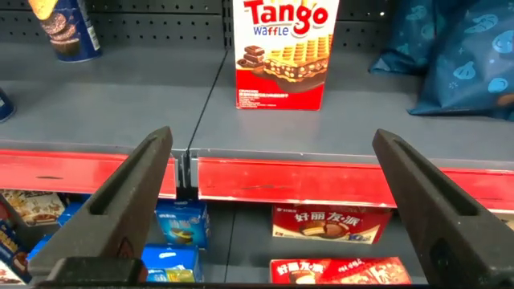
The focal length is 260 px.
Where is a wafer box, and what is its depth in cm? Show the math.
Pixel: (281, 52)
Opposite edges: (234, 55), (330, 55)
Span in the image = 330 - 234 = 96 px
True span ≈ 10.8 cm
Distance from the camera = focal length × true span / span in the image = 260 × 10.8 / 96 = 29.2 cm
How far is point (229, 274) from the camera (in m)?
0.597
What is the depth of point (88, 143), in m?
0.260
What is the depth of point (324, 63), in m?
0.304
